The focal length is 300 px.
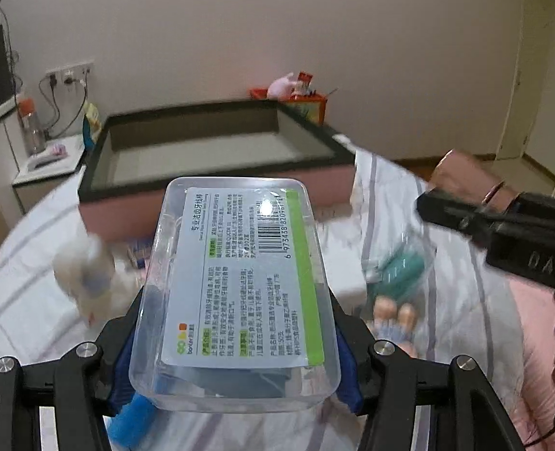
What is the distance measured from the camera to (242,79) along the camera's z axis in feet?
4.315

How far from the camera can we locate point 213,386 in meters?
0.067

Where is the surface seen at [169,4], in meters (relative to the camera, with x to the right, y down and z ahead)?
(-0.432, -0.962, 0.968)

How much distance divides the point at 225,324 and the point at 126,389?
35 millimetres

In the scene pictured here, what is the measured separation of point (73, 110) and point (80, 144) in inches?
7.92

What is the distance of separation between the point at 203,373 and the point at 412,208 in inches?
12.87

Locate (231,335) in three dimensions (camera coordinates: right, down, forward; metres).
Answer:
(-0.012, 0.030, 0.077)

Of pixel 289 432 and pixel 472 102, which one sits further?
pixel 472 102

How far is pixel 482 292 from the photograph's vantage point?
0.762 feet

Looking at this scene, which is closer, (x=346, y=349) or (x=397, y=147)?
(x=346, y=349)

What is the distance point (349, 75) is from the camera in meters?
1.507

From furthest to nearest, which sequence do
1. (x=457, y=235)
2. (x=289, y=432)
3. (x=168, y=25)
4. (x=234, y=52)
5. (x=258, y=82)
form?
1. (x=258, y=82)
2. (x=234, y=52)
3. (x=168, y=25)
4. (x=457, y=235)
5. (x=289, y=432)

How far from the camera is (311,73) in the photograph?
4.673 feet

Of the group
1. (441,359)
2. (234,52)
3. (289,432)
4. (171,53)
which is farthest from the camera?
(234,52)

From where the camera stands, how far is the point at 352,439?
0.140 m

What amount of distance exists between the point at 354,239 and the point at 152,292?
0.760 feet

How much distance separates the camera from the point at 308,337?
80 millimetres

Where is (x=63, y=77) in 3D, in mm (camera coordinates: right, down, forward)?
(-927, -664, 948)

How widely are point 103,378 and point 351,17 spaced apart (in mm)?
1755

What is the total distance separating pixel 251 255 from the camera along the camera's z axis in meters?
0.096

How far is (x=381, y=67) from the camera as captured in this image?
1541mm

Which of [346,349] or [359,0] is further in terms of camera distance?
[359,0]

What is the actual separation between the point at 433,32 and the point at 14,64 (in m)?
2.437
